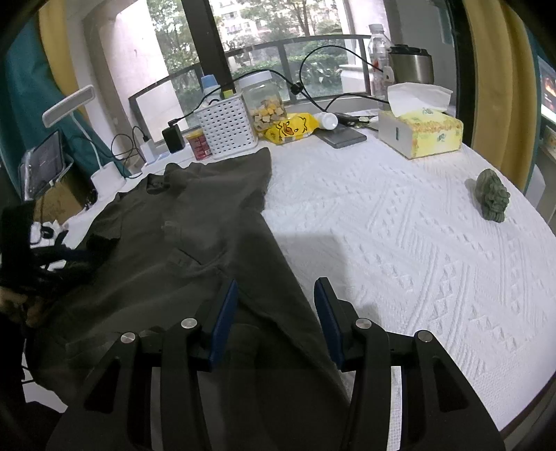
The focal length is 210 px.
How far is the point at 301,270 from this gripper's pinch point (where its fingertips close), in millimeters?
45

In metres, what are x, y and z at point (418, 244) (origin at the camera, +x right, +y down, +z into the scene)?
(0.121, 0.015, 0.152)

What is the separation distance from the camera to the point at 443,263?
131 mm

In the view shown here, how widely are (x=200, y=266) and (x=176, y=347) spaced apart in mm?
126

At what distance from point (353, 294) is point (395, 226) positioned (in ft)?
0.258

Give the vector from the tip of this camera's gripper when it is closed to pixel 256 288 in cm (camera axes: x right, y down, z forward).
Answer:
(-1.5, 1.0, 2.8)

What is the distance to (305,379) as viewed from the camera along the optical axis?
104 mm

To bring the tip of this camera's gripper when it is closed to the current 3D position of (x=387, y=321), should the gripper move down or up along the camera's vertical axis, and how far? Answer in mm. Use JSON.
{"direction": "down", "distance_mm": 26}

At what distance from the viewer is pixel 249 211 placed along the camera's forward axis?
21.6 cm

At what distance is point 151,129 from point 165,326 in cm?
221.6

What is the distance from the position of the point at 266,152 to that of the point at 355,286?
0.250 m

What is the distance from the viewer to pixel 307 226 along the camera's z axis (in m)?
0.205

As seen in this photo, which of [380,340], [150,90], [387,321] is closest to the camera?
[380,340]

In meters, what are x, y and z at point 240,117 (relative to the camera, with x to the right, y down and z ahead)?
(-0.065, -0.206, 0.362)

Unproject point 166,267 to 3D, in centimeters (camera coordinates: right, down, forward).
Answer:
(-11.3, 4.2, 20.0)

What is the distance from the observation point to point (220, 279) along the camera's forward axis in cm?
17.0

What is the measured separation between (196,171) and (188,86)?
5.923 ft

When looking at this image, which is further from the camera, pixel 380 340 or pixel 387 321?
pixel 387 321

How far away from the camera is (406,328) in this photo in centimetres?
11.0

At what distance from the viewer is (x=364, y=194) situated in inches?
8.55

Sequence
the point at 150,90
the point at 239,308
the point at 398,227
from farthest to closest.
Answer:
the point at 150,90 → the point at 398,227 → the point at 239,308

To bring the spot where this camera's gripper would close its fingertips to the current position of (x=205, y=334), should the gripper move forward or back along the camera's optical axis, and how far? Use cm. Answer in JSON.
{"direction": "back", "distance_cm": 5.8}

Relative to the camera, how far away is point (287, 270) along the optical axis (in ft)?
0.538

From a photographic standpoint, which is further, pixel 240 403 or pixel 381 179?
pixel 381 179

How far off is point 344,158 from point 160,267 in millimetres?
274

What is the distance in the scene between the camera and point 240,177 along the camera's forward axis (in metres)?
0.281

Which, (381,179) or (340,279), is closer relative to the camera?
(340,279)
